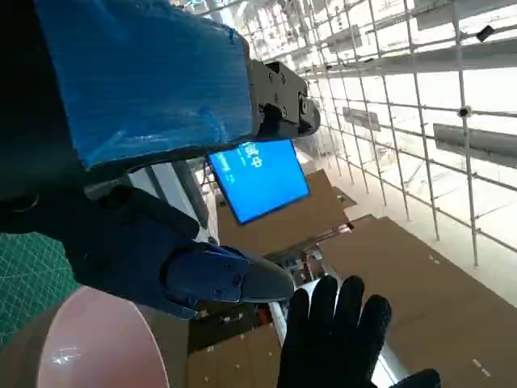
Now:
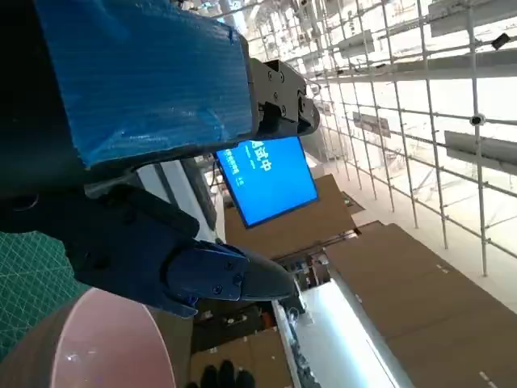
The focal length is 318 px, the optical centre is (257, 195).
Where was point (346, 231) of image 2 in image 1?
[339, 226]
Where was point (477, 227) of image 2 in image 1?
[467, 218]
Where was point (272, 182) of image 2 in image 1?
[263, 179]
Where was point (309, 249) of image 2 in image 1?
[303, 245]
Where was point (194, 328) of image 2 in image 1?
[190, 328]
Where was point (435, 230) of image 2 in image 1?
[426, 222]
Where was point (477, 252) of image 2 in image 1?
[468, 243]
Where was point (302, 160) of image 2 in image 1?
[293, 156]
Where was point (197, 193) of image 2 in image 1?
[188, 192]
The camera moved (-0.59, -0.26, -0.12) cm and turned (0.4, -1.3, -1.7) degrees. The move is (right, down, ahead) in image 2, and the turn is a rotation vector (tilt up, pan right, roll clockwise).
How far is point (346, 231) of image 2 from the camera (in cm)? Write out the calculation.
Same point in image 1: (339, 226)
Lens distortion: small
Corrected for the turn = (339, 226) rotated by (-0.4, 1.3, 1.7) degrees = (346, 231)
Shift in x = 346 - 346 = 0 px, too small to triangulate
Depth by eye ≈ 379.8 cm
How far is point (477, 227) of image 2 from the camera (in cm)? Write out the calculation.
Same point in image 1: (467, 218)
Lens distortion: small
Corrected for the turn = (467, 218) rotated by (-0.4, 1.3, 1.7) degrees = (477, 227)
Shift in x = 477 - 477 = 0 px, too small to triangulate
Depth by eye ≈ 319.3 cm
